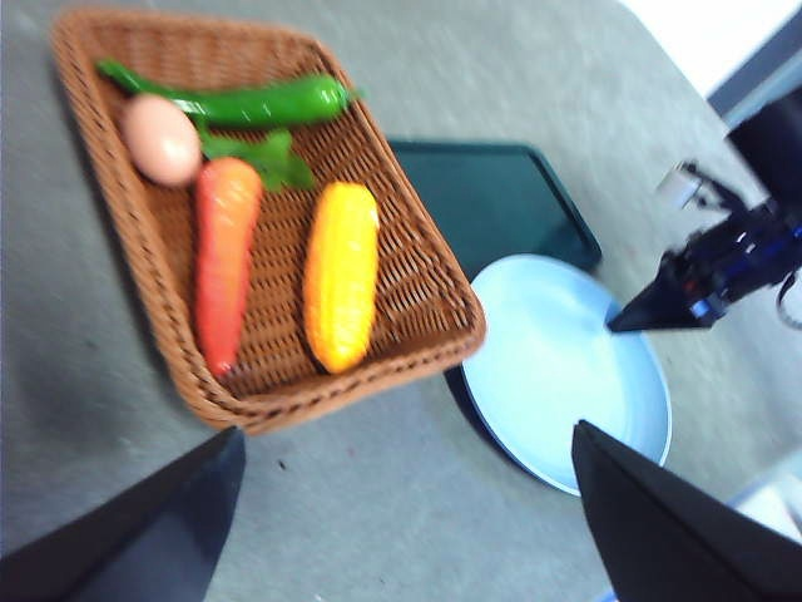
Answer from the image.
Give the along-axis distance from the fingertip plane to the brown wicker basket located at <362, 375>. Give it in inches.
6.8 inches

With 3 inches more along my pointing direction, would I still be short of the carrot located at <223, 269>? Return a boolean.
true

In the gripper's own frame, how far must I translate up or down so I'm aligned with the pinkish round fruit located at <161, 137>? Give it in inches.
1.7 inches up

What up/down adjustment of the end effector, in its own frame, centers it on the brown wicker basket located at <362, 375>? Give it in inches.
3.0 inches down

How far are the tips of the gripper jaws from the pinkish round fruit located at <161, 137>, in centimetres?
29.8 centimetres

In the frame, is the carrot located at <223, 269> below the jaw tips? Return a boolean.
false

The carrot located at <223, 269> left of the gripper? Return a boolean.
true

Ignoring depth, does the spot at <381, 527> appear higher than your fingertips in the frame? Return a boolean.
false

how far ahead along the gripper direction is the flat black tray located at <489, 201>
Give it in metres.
0.441 metres

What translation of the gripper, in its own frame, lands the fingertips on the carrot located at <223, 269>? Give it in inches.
4.3 inches left, 1.0 inches down and 8.3 inches forward

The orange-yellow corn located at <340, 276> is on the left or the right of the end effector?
left

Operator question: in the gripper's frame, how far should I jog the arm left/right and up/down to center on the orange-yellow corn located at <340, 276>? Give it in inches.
1.7 inches left and 1.4 inches down

